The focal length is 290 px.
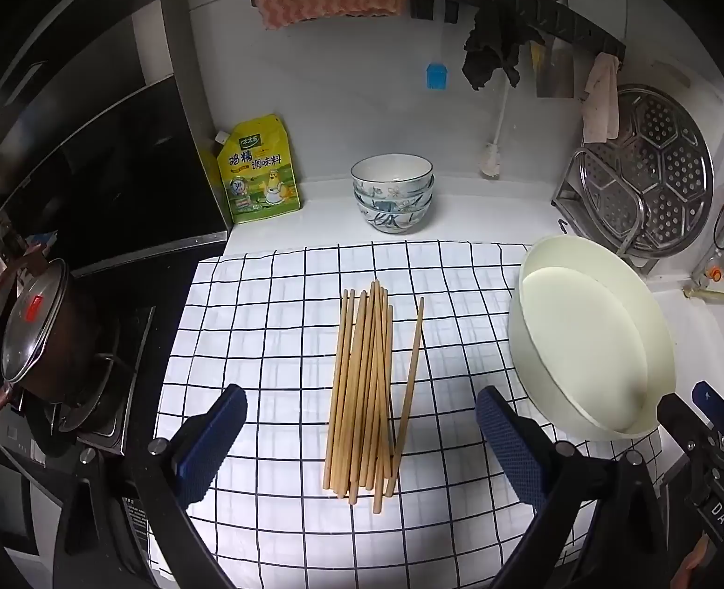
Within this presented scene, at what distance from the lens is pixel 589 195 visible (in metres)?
0.40

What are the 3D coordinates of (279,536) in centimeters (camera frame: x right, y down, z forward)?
(-8.1, 23.2, 19.3)

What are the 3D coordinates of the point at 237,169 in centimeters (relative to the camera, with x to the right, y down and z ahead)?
(-20.8, -21.2, 41.5)

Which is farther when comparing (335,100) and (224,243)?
(224,243)

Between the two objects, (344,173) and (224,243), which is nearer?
(224,243)

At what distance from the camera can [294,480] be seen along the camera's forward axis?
0.23m

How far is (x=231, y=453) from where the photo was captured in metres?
0.25

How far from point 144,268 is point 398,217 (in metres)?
0.47

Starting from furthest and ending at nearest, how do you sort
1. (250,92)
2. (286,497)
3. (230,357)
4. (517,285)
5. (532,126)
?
1. (532,126)
2. (250,92)
3. (230,357)
4. (517,285)
5. (286,497)

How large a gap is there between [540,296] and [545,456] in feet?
1.10

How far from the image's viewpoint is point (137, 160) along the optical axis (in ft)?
1.00

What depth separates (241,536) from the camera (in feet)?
0.62

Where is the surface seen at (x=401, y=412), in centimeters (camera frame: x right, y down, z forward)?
(4.1, 12.2, 27.6)

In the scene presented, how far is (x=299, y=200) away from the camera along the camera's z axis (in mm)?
478

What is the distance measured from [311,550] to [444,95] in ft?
2.03

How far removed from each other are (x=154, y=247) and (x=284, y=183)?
28.8 centimetres

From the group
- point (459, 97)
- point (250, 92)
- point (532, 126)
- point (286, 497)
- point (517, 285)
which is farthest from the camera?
point (532, 126)

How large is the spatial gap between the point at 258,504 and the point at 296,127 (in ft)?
1.69

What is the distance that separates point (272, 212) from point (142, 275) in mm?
275

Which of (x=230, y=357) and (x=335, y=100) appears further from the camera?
(x=335, y=100)

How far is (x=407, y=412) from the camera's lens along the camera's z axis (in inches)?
10.83

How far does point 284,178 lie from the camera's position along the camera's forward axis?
17.47 inches

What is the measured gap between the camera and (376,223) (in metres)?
0.41
